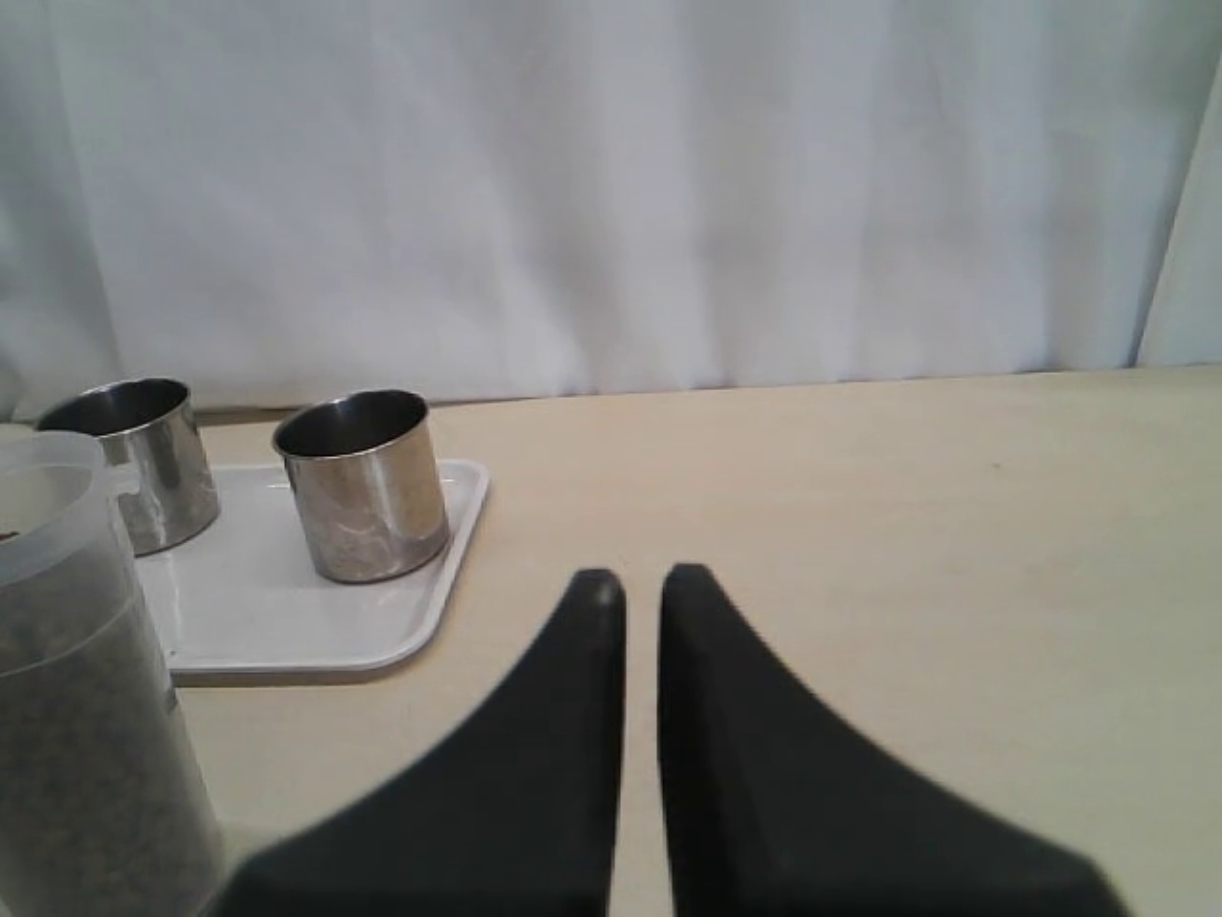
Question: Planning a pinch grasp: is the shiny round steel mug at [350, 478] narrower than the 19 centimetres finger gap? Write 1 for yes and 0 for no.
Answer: 1

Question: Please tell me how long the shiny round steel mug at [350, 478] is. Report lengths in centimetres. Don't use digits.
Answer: eleven centimetres

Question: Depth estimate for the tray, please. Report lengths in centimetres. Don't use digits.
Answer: fifty-one centimetres

